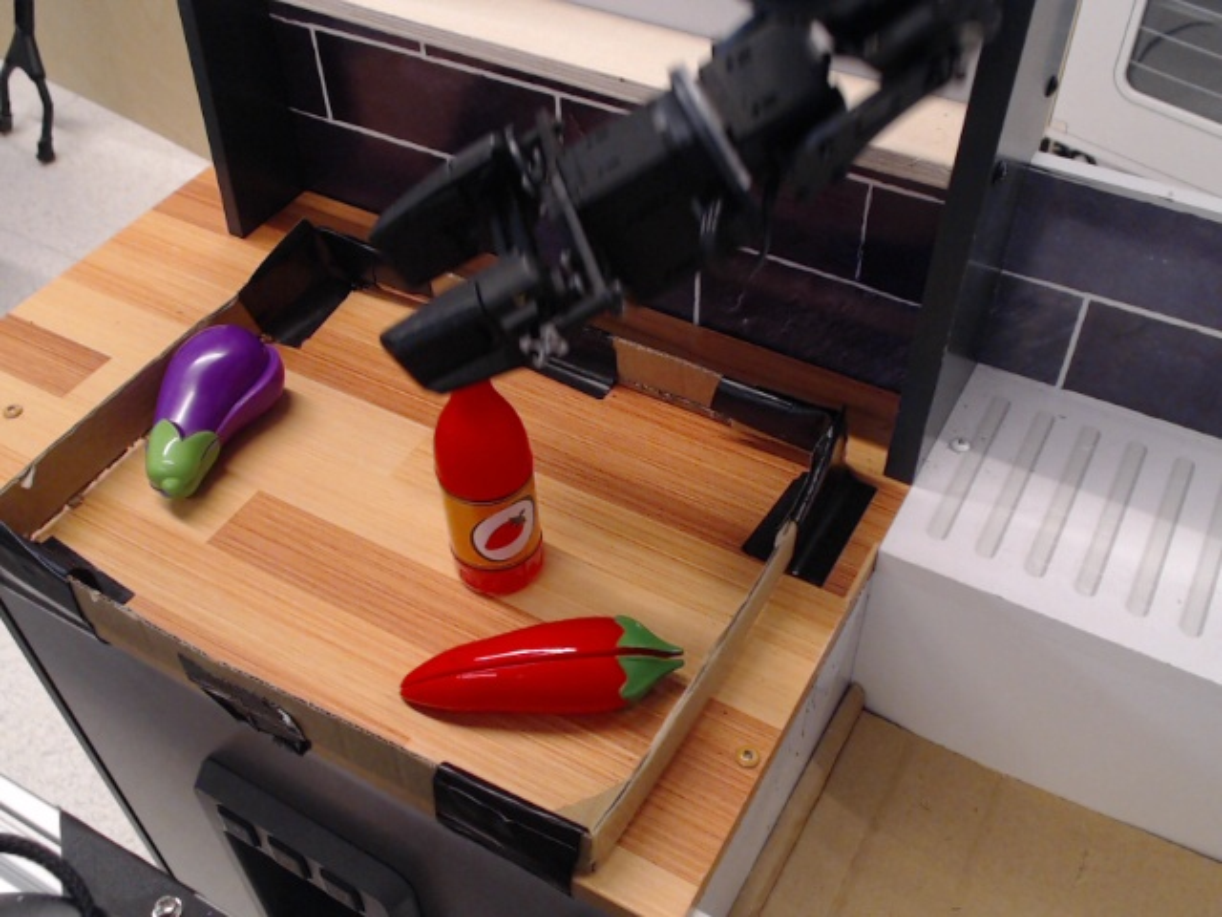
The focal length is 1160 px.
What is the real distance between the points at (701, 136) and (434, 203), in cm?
9.3
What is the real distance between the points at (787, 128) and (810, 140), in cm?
0.7
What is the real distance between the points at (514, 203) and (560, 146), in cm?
2.5
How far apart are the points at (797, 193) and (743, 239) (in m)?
0.022
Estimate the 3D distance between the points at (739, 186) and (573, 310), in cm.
6.3
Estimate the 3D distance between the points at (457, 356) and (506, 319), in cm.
2.5
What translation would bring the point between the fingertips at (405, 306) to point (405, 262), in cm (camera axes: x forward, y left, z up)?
2.0, 0.3, 1.7
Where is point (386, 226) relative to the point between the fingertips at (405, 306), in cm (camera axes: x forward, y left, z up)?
0.9, 0.8, 2.6
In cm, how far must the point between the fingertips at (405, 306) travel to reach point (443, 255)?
3.0
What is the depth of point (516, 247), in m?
0.339
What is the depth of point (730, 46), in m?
0.325
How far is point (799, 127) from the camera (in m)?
0.327
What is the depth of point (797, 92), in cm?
31.8
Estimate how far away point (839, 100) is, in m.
0.322
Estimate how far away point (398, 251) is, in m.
0.374
